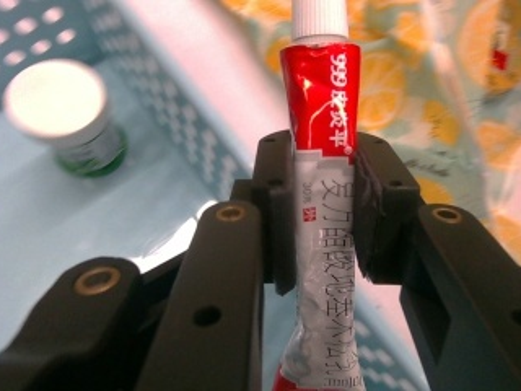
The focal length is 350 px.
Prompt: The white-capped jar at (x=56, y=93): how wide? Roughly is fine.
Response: 4 cm

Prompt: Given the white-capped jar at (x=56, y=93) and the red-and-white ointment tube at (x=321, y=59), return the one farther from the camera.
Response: the white-capped jar

